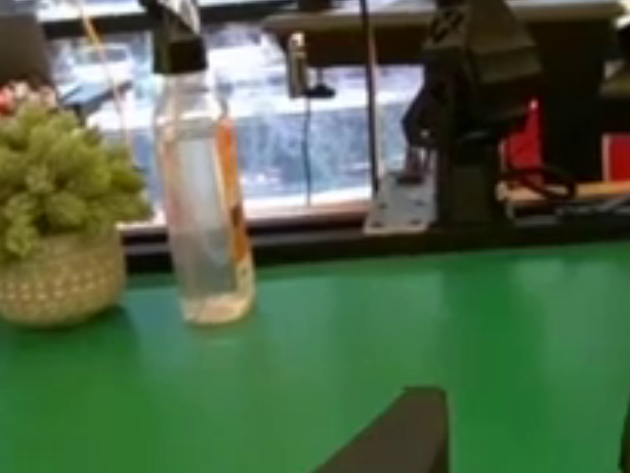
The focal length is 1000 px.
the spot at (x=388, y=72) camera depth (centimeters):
122
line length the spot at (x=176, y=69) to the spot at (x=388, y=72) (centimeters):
61
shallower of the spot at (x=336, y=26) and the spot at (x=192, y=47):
spot at (x=192, y=47)
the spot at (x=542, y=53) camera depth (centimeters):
105
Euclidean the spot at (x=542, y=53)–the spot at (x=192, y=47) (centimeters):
52
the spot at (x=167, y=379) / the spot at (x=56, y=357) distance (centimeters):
9
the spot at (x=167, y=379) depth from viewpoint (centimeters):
60
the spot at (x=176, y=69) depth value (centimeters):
64
